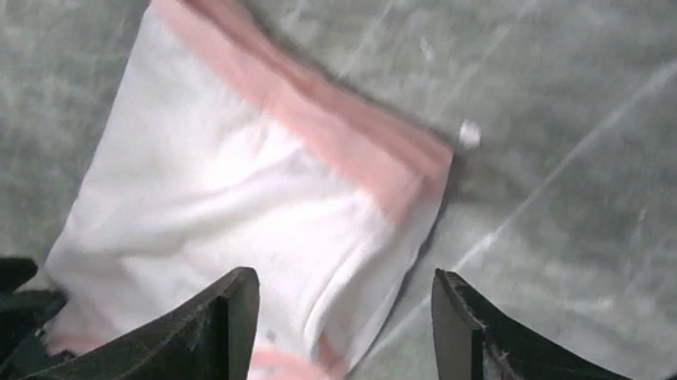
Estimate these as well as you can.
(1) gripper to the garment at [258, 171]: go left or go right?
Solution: The lateral correction needed for the garment at [258, 171] is to the left.
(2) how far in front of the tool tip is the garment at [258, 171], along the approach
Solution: The forward distance from the fingertips along the tool axis to the garment at [258, 171] is 6.3 cm.
